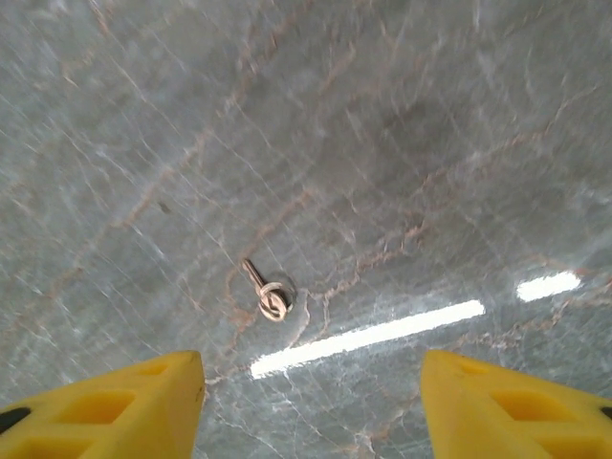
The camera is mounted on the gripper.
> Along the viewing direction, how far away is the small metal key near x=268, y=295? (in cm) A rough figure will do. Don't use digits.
seventeen centimetres
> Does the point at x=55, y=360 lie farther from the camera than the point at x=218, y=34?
yes
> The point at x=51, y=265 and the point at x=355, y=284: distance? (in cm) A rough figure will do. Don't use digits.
seventeen centimetres
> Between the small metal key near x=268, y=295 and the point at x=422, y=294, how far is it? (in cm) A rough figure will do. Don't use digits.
seven centimetres
